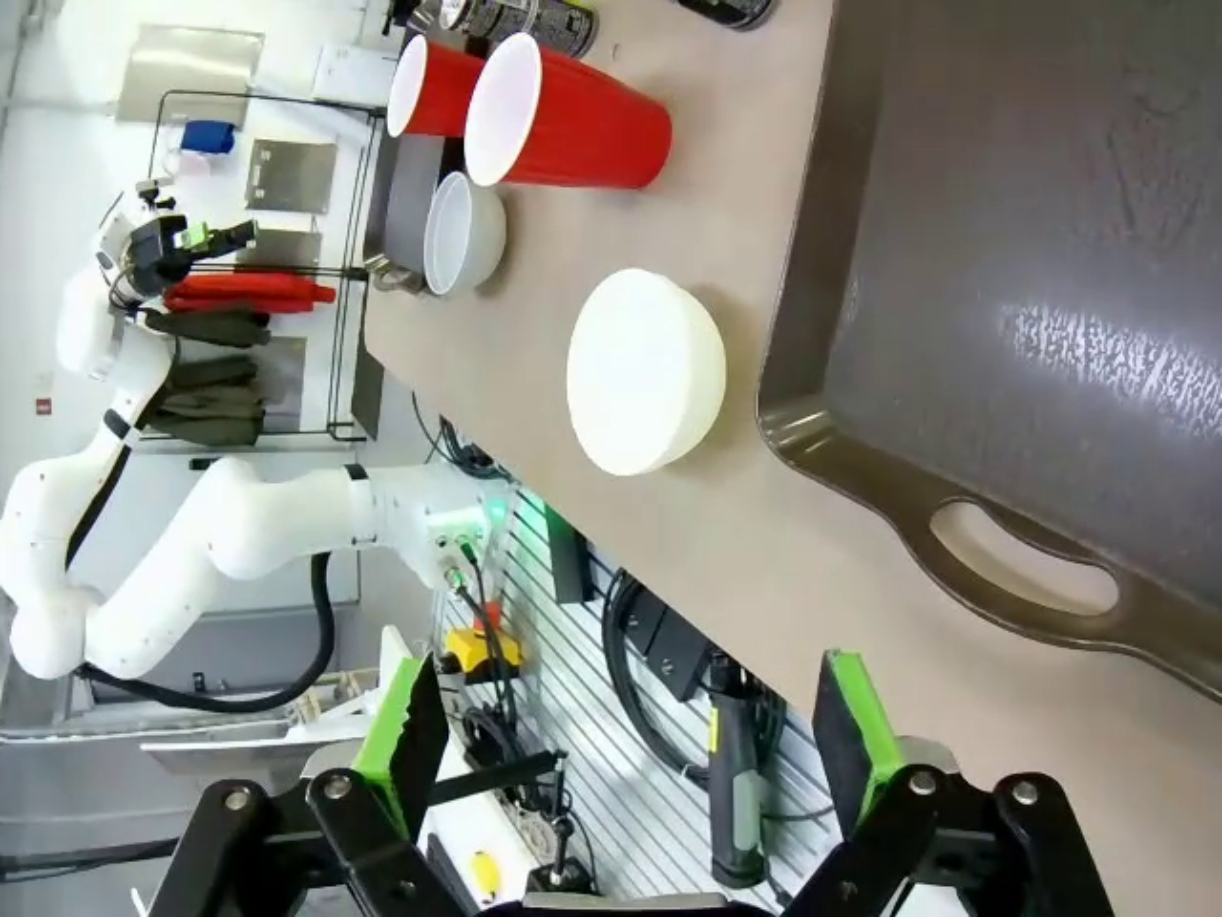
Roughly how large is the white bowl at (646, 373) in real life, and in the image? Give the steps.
Actual size: about 10.8 cm
Edge pixels: (647, 270), (647, 472)
Size in the image = 472 - 270 = 202 px
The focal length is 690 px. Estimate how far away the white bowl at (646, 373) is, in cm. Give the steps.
Depth = focal length * actual size / size in the image = 690 * 10.8 / 202 = 36.9 cm
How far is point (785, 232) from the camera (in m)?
0.341
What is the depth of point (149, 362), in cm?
80.7
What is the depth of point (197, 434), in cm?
342.4
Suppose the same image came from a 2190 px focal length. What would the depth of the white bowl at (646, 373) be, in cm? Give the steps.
Depth = focal length * actual size / size in the image = 2190 * 10.8 / 202 = 117.1 cm
